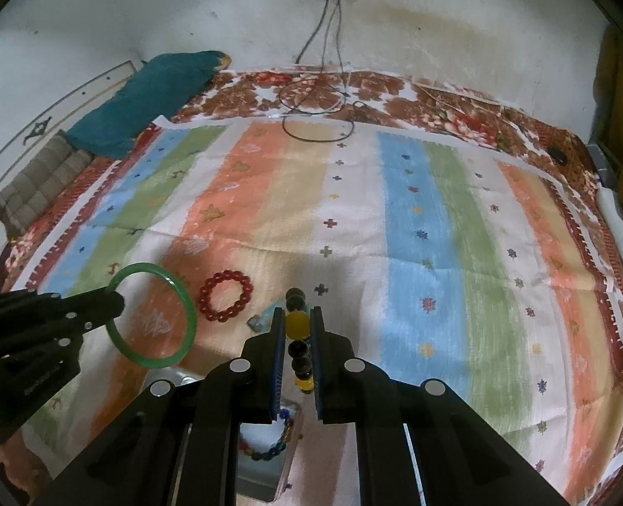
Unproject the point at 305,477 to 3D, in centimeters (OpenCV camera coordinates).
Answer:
(-0.3, 21.3, 17.7)

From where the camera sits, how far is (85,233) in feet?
1.232

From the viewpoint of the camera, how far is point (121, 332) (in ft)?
0.837

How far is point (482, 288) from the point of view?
307 mm

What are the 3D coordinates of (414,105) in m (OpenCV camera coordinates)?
(0.320, -0.451, 0.656)

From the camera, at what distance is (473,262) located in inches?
13.16

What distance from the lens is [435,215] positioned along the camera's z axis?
39.5cm

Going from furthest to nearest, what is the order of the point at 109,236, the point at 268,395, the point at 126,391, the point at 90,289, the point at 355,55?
the point at 355,55
the point at 109,236
the point at 90,289
the point at 126,391
the point at 268,395

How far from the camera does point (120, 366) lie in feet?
0.742

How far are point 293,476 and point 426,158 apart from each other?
1.976ft

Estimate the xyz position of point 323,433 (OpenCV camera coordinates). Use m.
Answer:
(0.013, 0.176, 0.208)

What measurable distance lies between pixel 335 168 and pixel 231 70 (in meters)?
0.742

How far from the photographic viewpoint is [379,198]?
41.7cm

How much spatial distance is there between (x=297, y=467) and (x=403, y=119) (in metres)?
0.773

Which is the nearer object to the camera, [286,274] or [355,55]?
[286,274]

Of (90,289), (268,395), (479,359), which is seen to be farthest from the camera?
(90,289)

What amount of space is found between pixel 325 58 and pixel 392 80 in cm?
25.6

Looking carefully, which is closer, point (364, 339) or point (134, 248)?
point (364, 339)

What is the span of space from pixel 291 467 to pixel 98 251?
0.450m

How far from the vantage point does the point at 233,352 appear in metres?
0.263

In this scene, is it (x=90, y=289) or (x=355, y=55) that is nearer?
(x=90, y=289)

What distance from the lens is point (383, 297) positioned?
11.85 inches

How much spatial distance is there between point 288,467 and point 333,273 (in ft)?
0.771
